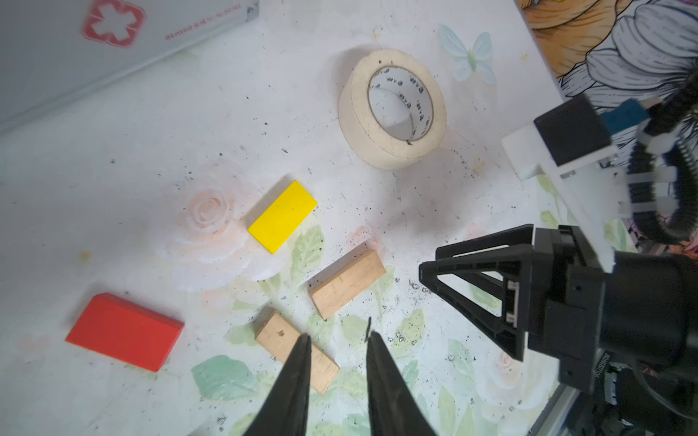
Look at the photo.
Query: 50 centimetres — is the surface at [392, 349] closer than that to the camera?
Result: Yes.
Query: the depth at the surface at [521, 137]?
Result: Roughly 15.5 centimetres.
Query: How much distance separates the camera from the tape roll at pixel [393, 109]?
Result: Roughly 29.8 centimetres.
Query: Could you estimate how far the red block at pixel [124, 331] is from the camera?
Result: Roughly 17.1 centimetres.
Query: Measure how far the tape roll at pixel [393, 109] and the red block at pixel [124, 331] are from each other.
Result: Roughly 31.6 centimetres.
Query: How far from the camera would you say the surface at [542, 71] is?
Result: Roughly 41.8 centimetres.
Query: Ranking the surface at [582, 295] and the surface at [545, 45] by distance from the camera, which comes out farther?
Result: The surface at [545, 45].
